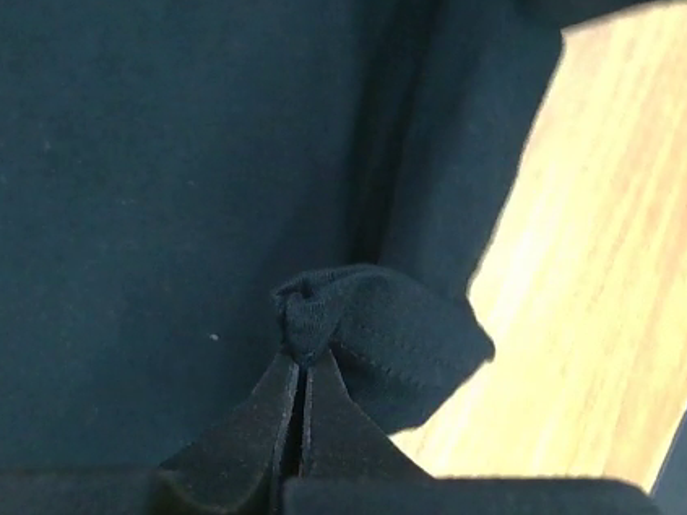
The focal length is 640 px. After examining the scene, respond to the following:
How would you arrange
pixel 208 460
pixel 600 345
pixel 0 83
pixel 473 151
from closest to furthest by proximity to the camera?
pixel 208 460 < pixel 0 83 < pixel 473 151 < pixel 600 345

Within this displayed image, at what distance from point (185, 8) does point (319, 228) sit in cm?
8.7

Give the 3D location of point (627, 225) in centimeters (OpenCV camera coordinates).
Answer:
(12.0, -1.4, 27.0)

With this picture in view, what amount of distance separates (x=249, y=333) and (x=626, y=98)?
0.184m

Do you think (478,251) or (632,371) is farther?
(632,371)

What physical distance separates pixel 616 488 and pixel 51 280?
0.203 meters

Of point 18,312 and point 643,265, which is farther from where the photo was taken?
point 643,265

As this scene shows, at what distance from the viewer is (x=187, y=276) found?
21.7 centimetres

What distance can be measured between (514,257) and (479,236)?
28 mm

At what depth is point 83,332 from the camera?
207 mm

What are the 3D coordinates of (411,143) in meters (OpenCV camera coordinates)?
(0.024, -0.041, 0.231)

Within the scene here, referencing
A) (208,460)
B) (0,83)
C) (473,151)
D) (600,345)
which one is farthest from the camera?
(600,345)

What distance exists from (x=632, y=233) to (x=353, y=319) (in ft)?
0.562

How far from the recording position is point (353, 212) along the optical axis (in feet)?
0.761

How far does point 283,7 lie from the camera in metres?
0.225

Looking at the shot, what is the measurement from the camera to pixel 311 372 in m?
0.121

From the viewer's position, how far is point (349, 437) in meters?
0.088

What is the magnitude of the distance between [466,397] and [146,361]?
12.2cm

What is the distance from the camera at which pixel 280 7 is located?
0.225m

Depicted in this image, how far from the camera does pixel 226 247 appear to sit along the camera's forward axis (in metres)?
0.220

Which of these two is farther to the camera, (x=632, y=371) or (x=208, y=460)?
(x=632, y=371)

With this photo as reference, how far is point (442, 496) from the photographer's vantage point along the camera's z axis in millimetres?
33

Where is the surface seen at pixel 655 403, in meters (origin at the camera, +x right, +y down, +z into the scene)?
(0.136, 0.064, 0.276)
